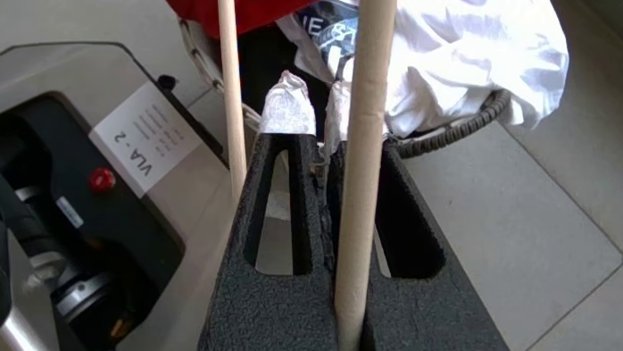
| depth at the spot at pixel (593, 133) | 91.8 centimeters |
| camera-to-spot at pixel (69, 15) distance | 95.6 centimeters |
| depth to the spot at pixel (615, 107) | 92.2 centimeters |
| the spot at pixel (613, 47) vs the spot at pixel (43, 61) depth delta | 24.7 centimeters |
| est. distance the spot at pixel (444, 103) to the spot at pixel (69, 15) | 72.0 centimeters |
